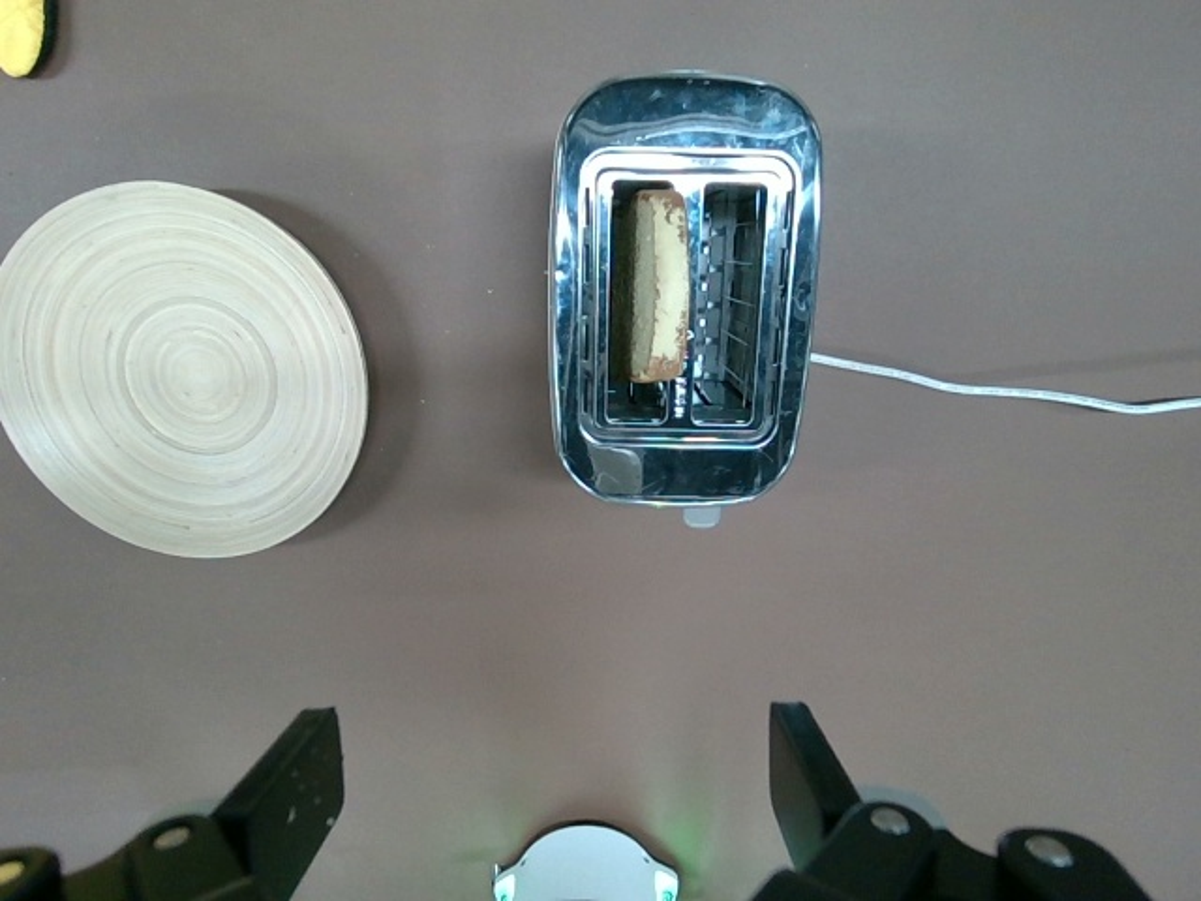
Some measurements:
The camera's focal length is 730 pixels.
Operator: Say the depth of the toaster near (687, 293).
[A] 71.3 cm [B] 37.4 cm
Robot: B
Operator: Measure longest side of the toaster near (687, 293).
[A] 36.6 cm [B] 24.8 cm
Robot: B
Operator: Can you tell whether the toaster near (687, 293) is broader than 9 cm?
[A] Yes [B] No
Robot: A
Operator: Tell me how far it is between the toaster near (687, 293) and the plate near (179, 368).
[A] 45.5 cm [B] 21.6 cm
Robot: A
